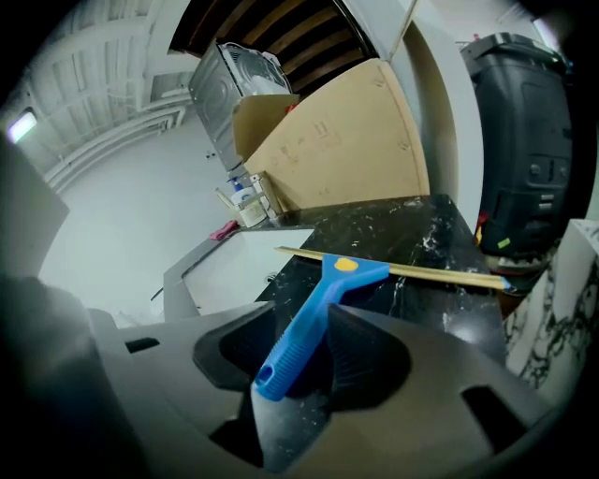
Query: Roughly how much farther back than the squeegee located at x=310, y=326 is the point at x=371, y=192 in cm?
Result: ~20.1 centimeters
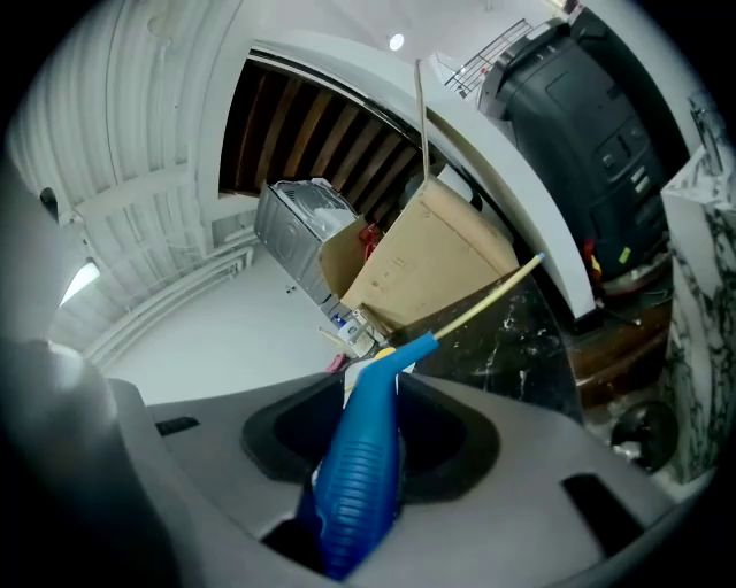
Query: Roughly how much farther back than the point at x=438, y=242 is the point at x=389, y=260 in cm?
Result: ~8.5 centimeters
